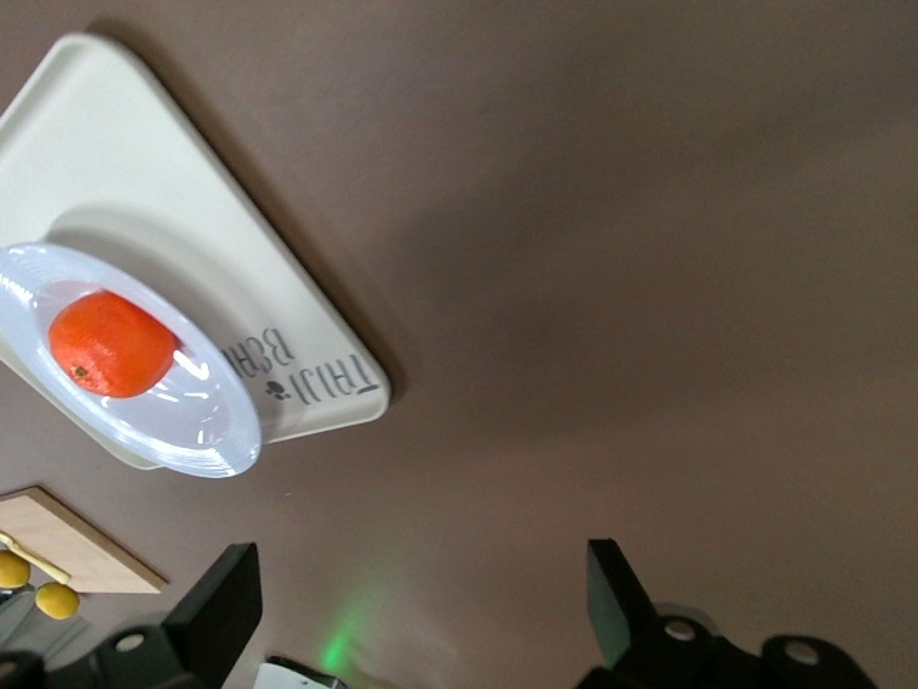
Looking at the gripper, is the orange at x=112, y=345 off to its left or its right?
Left
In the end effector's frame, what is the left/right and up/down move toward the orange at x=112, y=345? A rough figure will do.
Left: 22 cm, up: 4 cm
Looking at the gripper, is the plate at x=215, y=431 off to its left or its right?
Left
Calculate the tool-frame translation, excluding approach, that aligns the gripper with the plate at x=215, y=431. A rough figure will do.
Left: 19 cm, down: 4 cm
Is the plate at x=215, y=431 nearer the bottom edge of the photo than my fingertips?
No
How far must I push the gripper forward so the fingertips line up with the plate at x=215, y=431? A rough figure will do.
28 cm
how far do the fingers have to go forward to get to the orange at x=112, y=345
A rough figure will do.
20 cm
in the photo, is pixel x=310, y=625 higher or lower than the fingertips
Lower
